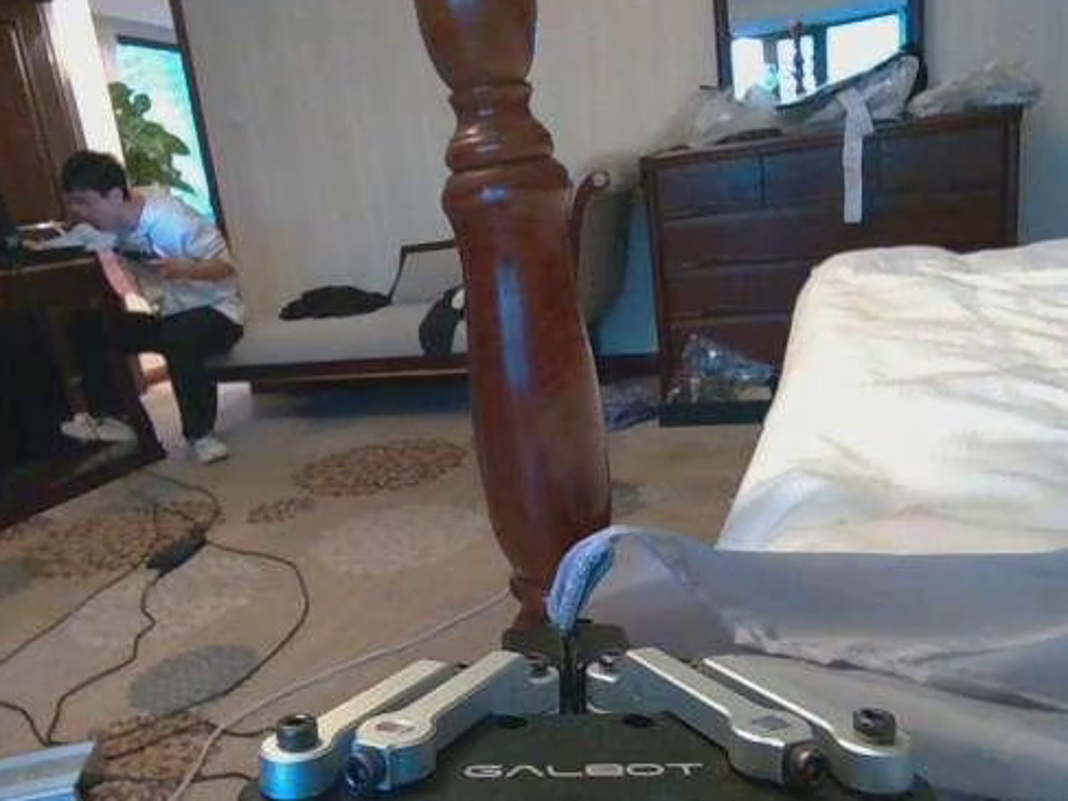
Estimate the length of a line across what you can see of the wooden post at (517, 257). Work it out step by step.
Actual size: about 7.2 cm
Edges: (464, 265), (566, 250)
Size in the image = sqrt((566 - 464)^2 + (265 - 250)^2) = 103 px
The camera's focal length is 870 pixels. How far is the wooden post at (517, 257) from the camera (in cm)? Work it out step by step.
Depth = focal length * actual size / size in the image = 870 * 7.2 / 103 = 60.8 cm
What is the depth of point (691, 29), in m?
3.25
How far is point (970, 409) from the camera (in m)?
0.60
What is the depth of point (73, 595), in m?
2.13
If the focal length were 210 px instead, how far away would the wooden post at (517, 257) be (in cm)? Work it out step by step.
Depth = focal length * actual size / size in the image = 210 * 7.2 / 103 = 14.7 cm
